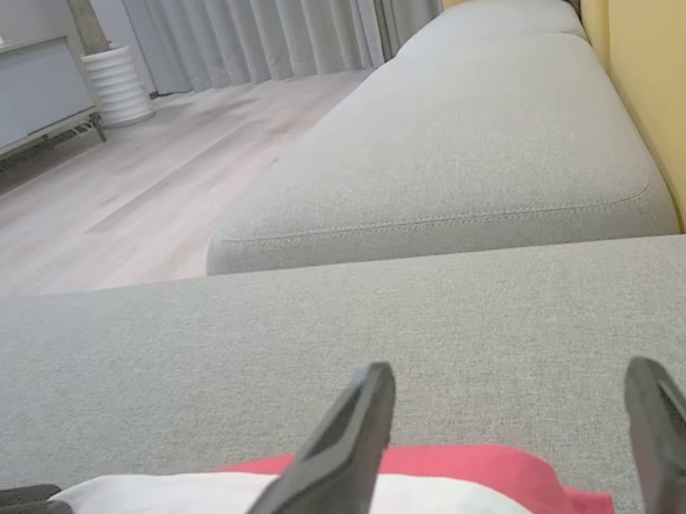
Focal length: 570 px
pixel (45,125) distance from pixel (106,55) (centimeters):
66
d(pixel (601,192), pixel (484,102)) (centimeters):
36
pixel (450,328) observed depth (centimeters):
34
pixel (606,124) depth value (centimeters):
74
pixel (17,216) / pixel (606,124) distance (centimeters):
222
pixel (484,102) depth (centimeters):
91
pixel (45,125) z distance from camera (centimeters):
299
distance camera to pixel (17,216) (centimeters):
240
